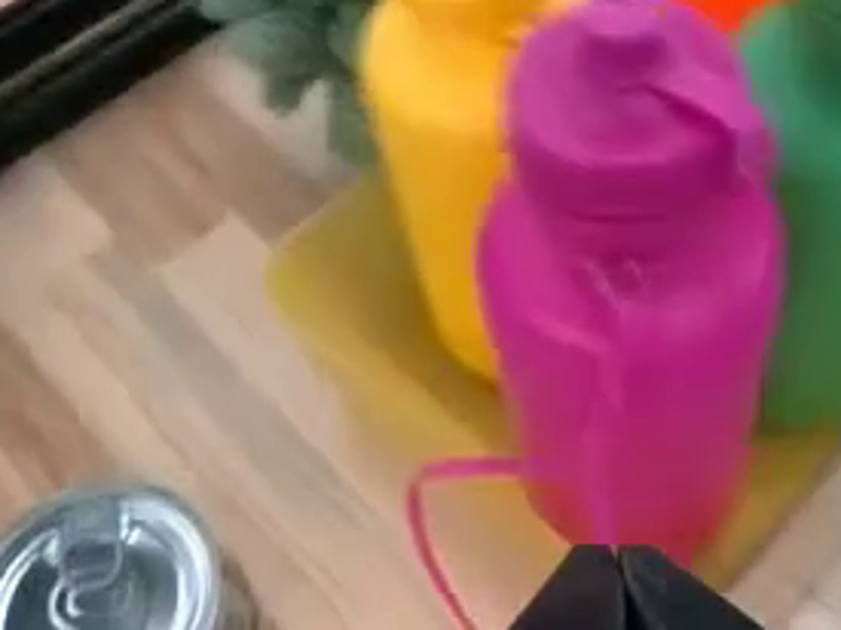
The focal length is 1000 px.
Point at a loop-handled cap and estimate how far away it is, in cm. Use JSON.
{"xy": [637, 133], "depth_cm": 18.1}
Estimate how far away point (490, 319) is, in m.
0.239
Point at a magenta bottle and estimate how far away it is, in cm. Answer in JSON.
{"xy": [631, 240], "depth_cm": 19.7}
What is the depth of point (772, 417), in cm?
33.2
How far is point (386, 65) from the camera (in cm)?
26.3
